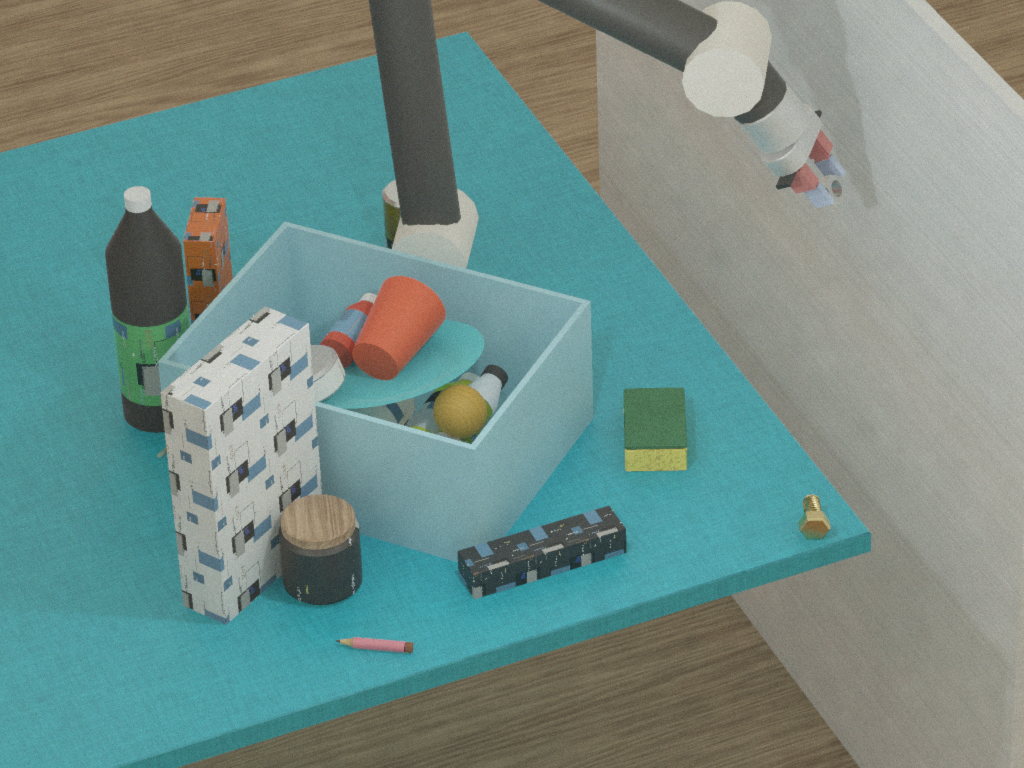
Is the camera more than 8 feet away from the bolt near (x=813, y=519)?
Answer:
Yes.
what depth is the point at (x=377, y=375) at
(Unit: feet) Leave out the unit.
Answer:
15.0
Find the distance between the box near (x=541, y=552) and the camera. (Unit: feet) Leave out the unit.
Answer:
14.6
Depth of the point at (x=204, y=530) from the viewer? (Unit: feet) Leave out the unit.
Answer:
14.3
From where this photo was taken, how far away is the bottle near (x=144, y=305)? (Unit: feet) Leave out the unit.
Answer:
15.1
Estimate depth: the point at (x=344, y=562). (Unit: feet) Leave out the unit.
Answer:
14.5
